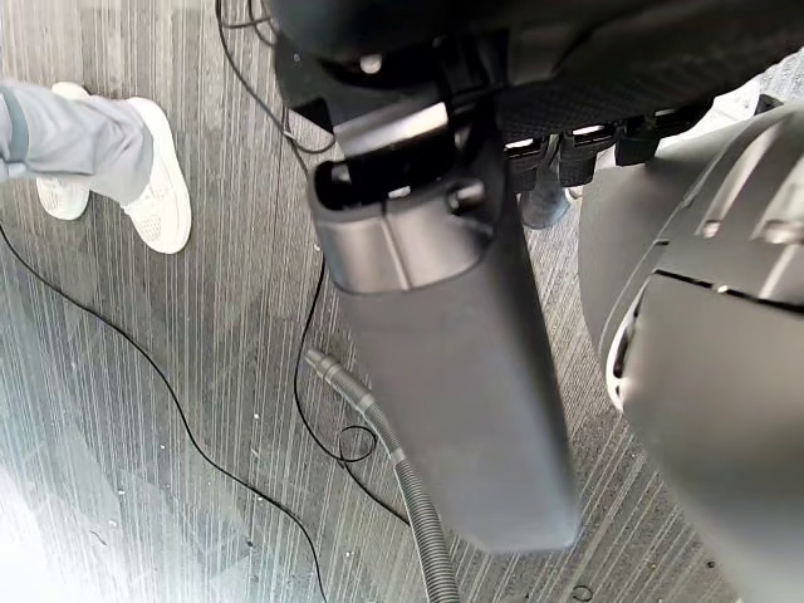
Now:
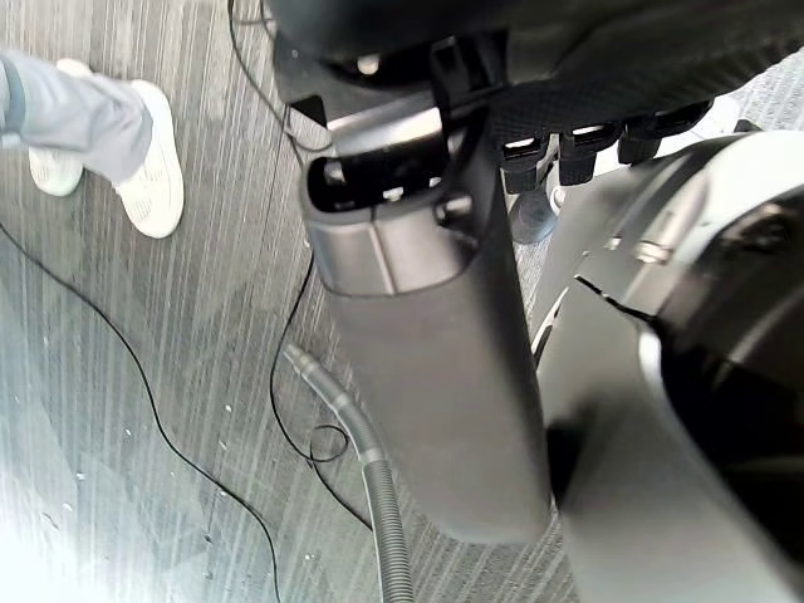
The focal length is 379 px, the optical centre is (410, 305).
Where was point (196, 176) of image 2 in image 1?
[201, 189]
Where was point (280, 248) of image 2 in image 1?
[292, 253]
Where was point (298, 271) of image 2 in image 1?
[311, 276]
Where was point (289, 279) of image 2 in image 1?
[303, 284]
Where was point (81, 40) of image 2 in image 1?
[73, 61]
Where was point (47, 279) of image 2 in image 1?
[67, 304]
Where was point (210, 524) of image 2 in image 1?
[250, 529]
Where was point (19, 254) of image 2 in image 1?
[38, 282]
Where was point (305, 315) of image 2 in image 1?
[322, 319]
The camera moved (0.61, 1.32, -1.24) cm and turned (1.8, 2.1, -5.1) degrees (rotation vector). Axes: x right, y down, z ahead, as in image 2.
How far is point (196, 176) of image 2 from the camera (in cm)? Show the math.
Match in image 1: (201, 189)
Lens distortion: small
With the camera's turn undone = (201, 189) rotated by (-1.8, -2.1, 5.1) degrees = (196, 181)
Disparity in y = 181 − 176 = 5 px, too small to triangulate
Depth by eye ≈ 69.6 cm
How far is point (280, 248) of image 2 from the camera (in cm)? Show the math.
Match in image 1: (292, 253)
Lens distortion: small
With the camera's turn undone = (292, 253) rotated by (-1.8, -2.1, 5.1) degrees = (282, 254)
Disparity in y = 254 − 248 = 6 px, too small to triangulate
Depth by eye ≈ 70.7 cm
